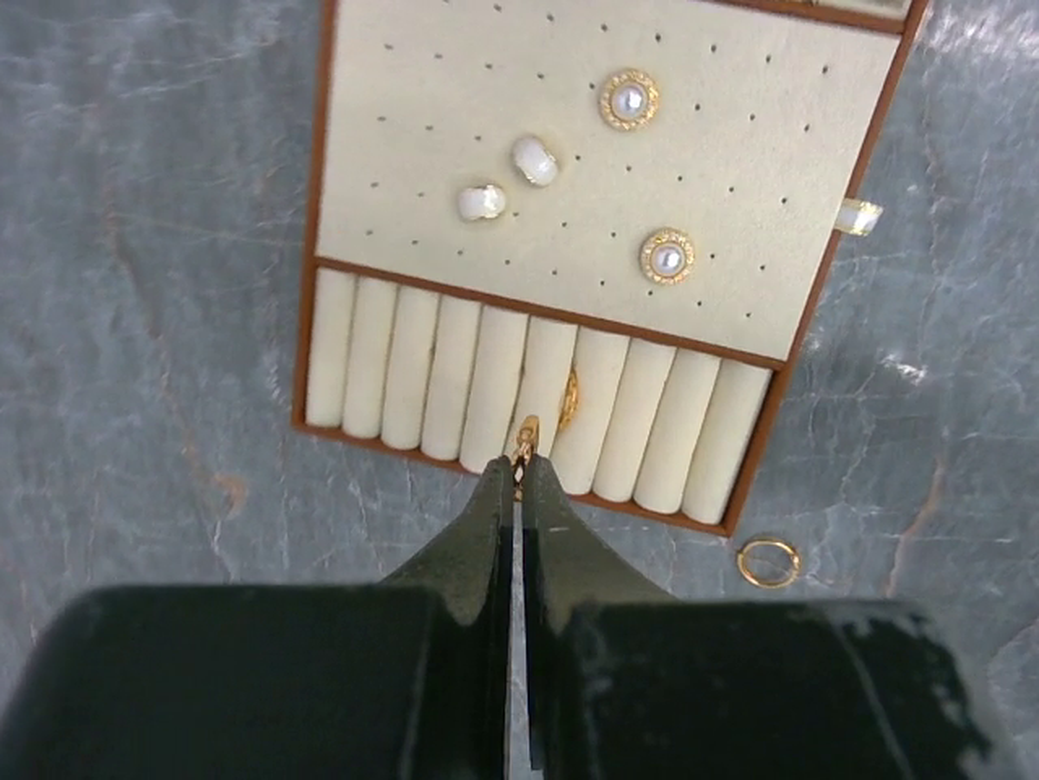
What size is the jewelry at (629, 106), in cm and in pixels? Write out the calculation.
Physical size ≈ 1.5 cm
Edge pixels: (629, 70), (629, 130)
Size in the image = 130 − 70 = 60 px
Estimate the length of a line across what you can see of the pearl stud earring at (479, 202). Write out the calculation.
Physical size ≈ 1.4 cm
Edge pixels: (458, 204), (504, 200)
Size in the image = √((504 − 458)² + (204 − 200)²) = 46 px
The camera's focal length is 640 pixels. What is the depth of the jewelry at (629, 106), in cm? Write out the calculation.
Distance from the camera = focal length × physical size ÷ size in the image = 640 × 1.5 ÷ 60 = 16.0 cm
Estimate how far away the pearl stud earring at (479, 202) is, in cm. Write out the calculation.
Distance from the camera = focal length × physical size ÷ size in the image = 640 × 1.4 ÷ 46 = 19.5 cm
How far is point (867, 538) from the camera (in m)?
0.23
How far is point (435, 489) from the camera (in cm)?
24.8
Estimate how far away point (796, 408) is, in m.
0.22
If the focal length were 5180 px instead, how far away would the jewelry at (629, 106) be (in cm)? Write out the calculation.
Distance from the camera = focal length × physical size ÷ size in the image = 5180 × 1.5 ÷ 60 = 129.5 cm
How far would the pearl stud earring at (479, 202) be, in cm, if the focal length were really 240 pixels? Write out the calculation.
Distance from the camera = focal length × physical size ÷ size in the image = 240 × 1.4 ÷ 46 = 7.3 cm
